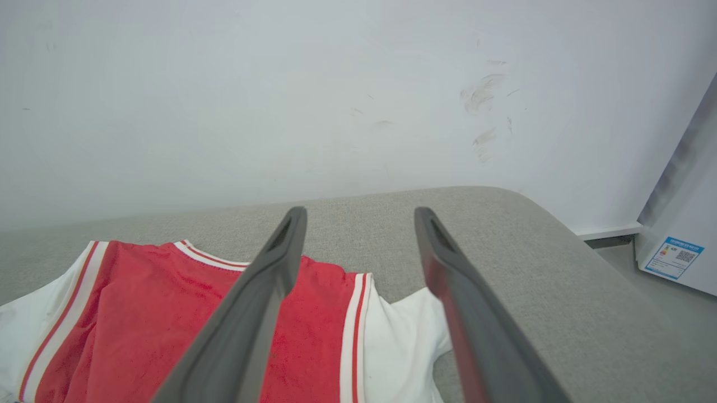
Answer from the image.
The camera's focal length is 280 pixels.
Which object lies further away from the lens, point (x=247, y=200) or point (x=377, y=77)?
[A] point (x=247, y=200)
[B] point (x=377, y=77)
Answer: A
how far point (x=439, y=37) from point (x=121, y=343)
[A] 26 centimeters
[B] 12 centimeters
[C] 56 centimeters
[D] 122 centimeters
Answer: C
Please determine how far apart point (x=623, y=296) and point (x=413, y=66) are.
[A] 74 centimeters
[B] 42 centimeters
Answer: B
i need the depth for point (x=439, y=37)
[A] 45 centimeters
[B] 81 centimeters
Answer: A
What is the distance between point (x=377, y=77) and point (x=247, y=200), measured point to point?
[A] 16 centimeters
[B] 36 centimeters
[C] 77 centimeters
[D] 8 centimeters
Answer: B
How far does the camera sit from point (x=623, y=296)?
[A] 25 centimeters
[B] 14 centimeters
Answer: A
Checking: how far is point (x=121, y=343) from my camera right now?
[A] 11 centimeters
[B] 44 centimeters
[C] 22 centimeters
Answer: C
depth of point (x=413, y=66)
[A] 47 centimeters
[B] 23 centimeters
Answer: A
